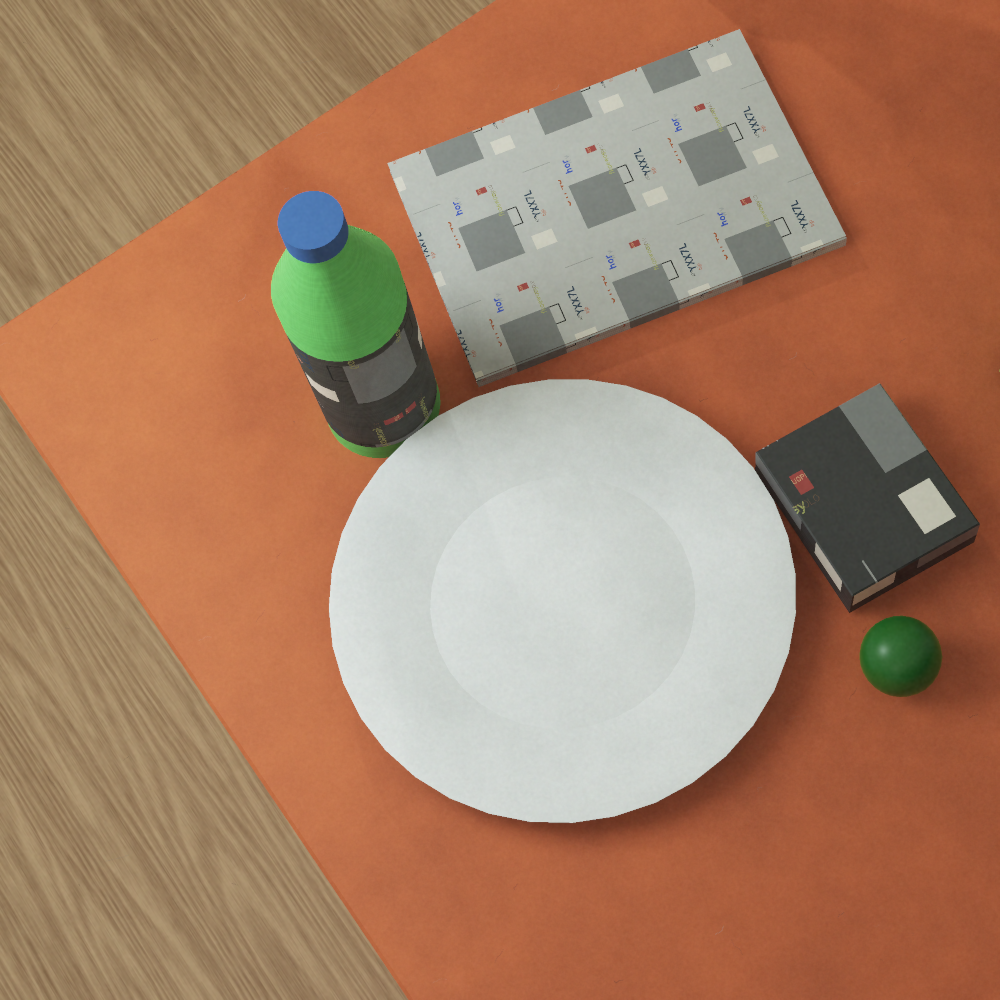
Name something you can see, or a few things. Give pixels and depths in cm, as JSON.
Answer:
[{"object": "book", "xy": [614, 206], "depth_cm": 108.7}, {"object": "plate", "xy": [562, 600], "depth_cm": 101.2}]

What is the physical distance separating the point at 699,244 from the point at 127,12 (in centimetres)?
131.3

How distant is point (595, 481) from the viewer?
1.03 metres

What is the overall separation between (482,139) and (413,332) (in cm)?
18.6

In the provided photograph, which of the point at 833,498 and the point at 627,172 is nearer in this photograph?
the point at 833,498

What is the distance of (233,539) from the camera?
3.439ft

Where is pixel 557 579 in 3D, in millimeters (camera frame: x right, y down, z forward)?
(30, 41, 1016)

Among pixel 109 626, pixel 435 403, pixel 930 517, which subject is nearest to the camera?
pixel 930 517

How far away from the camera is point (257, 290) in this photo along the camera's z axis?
3.617ft

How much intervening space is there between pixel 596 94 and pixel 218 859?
97.0 centimetres

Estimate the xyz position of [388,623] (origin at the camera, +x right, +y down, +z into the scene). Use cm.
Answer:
(-5.7, 6.3, 101.0)

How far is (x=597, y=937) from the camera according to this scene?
95.1 cm

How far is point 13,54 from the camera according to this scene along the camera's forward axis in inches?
86.64

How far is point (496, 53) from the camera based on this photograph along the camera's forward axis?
1144 millimetres

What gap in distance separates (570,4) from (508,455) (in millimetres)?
291

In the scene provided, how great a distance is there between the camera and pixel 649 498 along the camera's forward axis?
1.03 metres

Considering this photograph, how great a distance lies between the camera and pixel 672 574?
1.01 m

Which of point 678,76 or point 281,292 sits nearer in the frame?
point 281,292
